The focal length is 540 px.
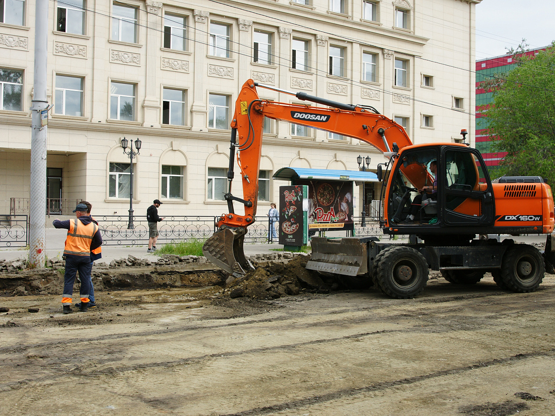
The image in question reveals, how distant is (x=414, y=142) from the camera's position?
41582 mm

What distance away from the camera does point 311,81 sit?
36.9 meters

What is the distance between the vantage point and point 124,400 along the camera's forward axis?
473 cm

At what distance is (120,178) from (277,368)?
27378 millimetres

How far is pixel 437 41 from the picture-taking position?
4278 centimetres

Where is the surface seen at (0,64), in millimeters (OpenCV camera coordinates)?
(-14128, -7354, 28160)

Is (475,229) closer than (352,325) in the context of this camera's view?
No

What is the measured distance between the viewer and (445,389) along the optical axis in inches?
197

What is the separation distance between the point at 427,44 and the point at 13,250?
35.1 metres

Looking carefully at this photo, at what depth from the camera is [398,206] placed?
34.7 feet

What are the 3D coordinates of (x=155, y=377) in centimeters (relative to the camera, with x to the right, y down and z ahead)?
(-120, 166, 538)

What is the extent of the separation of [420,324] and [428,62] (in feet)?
125

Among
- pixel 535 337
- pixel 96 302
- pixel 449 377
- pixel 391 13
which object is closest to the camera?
pixel 449 377

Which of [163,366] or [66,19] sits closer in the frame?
[163,366]

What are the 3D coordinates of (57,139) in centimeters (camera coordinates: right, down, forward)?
(-1178, -368, 2945)

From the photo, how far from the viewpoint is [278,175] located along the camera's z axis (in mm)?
21942

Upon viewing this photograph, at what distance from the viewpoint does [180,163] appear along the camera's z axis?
32.8m

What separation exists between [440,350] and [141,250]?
14.0 m

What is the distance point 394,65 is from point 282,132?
436 inches

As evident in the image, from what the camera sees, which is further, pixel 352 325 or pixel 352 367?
pixel 352 325

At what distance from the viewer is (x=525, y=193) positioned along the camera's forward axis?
1082cm

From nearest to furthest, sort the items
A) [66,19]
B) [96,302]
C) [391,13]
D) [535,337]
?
1. [535,337]
2. [96,302]
3. [66,19]
4. [391,13]

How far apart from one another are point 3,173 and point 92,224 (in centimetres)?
2400
